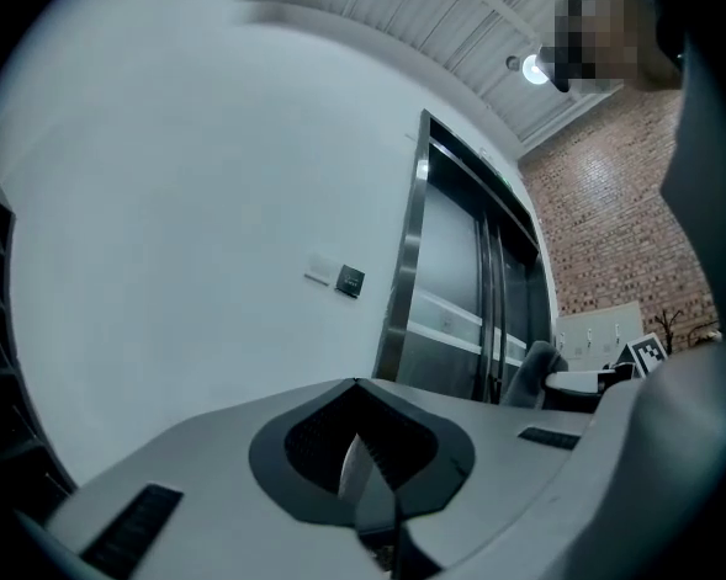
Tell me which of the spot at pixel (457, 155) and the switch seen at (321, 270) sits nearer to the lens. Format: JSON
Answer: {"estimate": "switch seen at (321, 270)"}
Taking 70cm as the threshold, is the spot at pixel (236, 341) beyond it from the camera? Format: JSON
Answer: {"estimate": false}
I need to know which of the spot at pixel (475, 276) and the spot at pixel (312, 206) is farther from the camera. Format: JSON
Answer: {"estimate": "spot at pixel (475, 276)"}
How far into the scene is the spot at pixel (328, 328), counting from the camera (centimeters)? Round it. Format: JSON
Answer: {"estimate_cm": 54}
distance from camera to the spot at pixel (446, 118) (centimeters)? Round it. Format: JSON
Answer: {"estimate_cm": 154}
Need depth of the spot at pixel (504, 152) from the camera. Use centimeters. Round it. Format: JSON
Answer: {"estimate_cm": 254}
